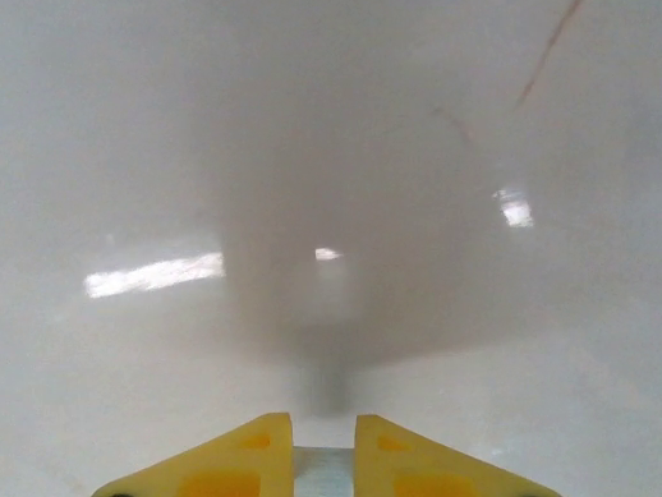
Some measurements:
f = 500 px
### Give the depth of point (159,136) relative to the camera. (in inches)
about 3.1 inches

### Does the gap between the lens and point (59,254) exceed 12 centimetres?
no

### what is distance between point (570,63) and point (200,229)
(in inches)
about 2.5 inches

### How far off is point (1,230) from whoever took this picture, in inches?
about 3.5 inches

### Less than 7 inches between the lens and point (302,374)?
yes

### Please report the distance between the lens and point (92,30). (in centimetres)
about 7.1 centimetres

